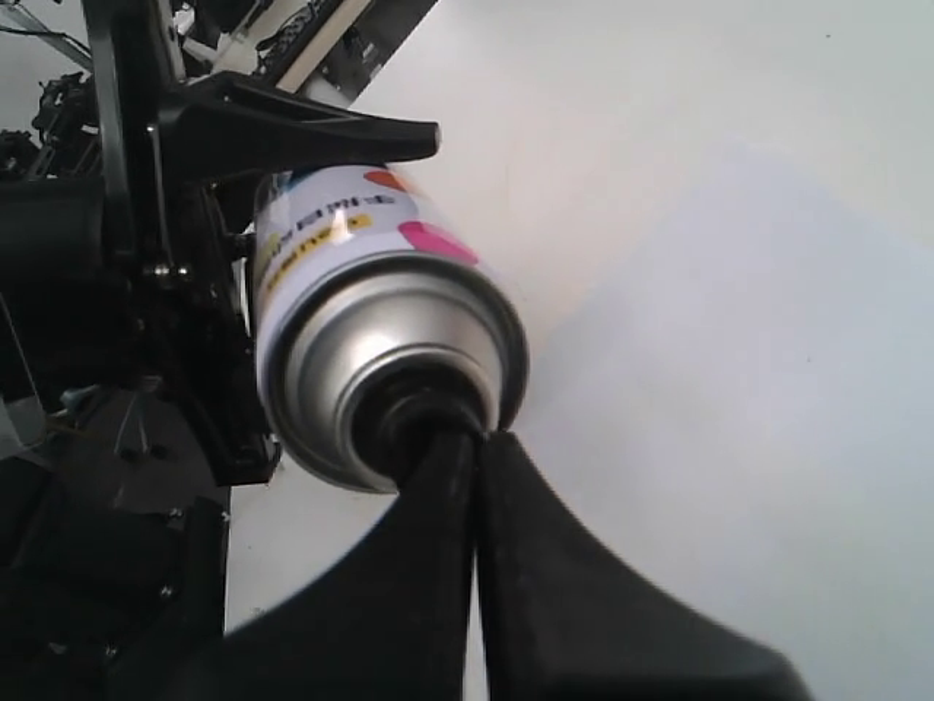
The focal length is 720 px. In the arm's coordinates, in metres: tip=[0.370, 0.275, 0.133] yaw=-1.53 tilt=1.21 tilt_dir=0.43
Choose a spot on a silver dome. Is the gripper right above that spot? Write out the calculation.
Silver dome: at (409, 402)
Going straight down, the gripper lands at: (847, 689)
Gap right in the picture ≈ -0.004 m
Gap up in the picture ≈ 0.020 m
Picture right, in the arm's axes = (cos(yaw), sin(yaw)) = (cos(-1.53), sin(-1.53)) = (0.041, -0.999)
Picture up, in the arm's axes = (-sin(yaw), cos(yaw)) = (0.999, 0.041)
Move = gap right · picture right + gap up · picture up = -0.004 · (0.041, -0.999) + 0.020 · (0.999, 0.041) = (0.020, 0.005) m
Target = tip + move = (0.370, 0.275) + (0.020, 0.005) = (0.390, 0.280) m
Length of the move = √(0.020² + 0.005²) = 0.021 m
Lined up (within 0.02 m)? 0.021 ≥ 0.02, so no
